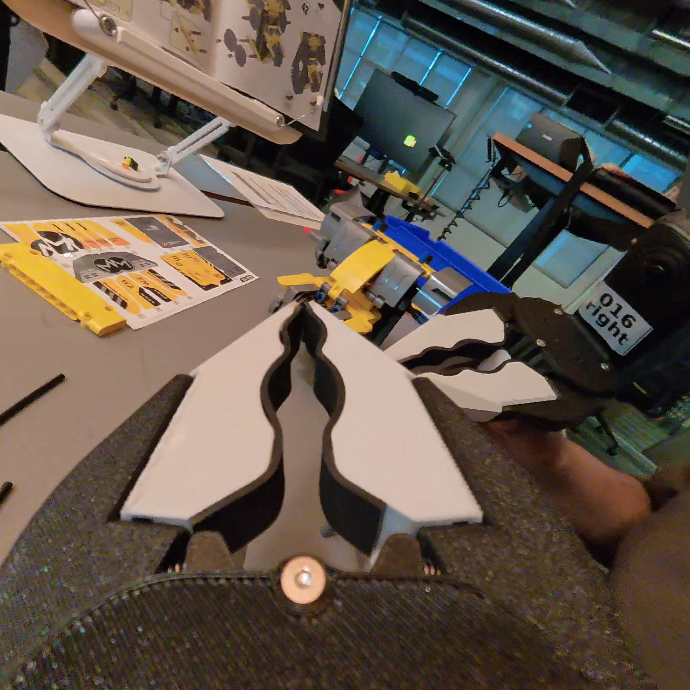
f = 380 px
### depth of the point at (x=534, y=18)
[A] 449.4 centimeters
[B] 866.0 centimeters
[A]

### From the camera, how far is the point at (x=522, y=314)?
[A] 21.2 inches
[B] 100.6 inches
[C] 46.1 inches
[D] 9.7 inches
[D]

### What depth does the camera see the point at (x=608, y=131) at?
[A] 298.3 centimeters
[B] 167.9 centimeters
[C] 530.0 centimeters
[C]

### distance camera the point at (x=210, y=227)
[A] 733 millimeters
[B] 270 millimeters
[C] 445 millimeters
[C]

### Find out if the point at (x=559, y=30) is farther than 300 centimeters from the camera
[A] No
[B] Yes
[B]

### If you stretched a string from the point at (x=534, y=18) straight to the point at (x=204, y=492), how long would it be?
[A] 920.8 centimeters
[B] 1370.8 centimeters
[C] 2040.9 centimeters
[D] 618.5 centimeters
[D]

